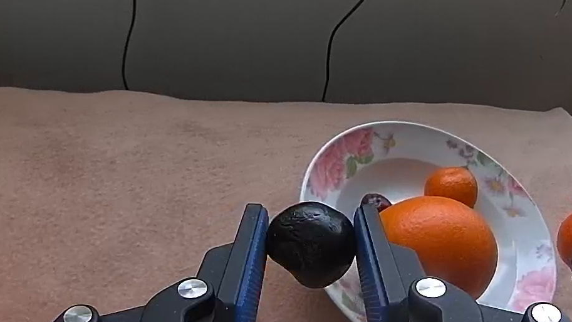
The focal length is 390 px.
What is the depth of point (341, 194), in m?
0.238
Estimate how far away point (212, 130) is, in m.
0.275
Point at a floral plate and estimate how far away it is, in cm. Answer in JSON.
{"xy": [390, 159], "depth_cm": 27.2}
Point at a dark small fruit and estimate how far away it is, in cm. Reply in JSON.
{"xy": [310, 238], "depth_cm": 11.0}
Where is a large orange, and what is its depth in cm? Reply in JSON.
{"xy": [449, 235], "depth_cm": 16.9}
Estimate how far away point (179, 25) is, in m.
0.393
